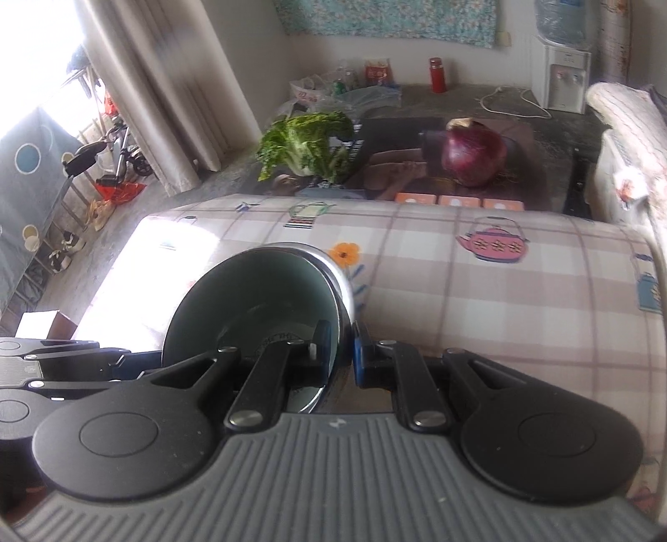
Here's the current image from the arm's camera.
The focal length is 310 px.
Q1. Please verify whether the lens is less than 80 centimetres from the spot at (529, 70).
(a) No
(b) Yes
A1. a

